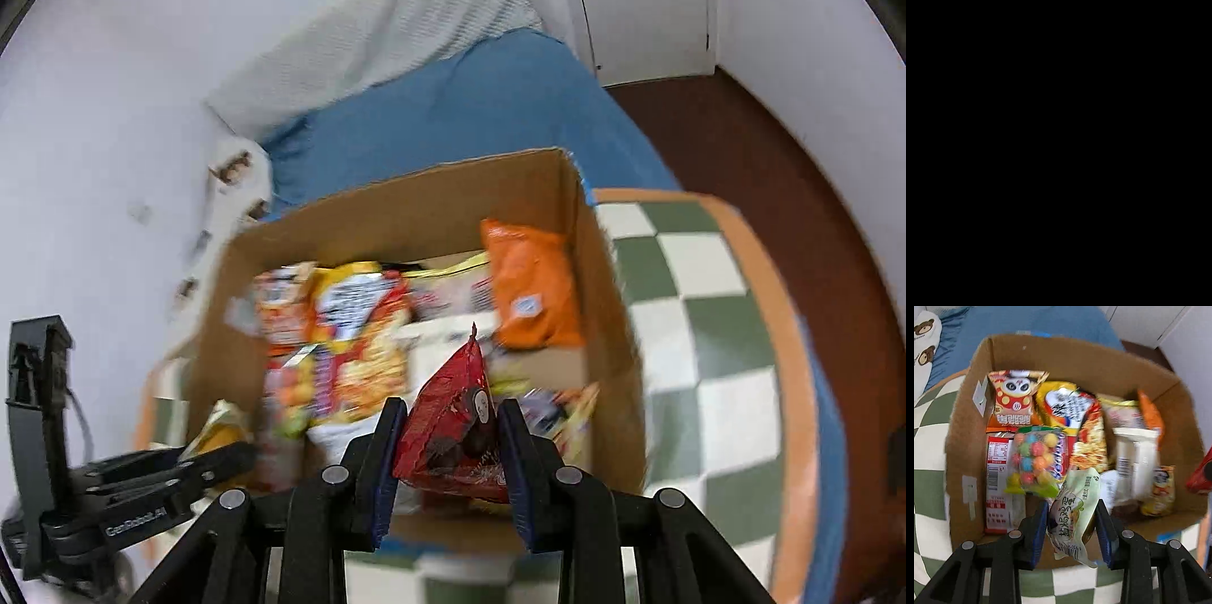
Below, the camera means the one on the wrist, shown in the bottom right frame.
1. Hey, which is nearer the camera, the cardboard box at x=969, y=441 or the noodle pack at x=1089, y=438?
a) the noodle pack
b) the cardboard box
b) the cardboard box
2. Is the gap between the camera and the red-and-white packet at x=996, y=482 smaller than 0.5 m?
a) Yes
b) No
a) Yes
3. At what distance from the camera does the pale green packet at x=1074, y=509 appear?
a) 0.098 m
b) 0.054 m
a) 0.098 m
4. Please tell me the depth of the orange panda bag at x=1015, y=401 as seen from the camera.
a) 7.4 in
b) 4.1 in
a) 7.4 in
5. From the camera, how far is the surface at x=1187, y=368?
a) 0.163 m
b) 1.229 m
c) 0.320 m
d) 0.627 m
b) 1.229 m
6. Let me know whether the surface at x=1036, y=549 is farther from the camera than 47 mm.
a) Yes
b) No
a) Yes
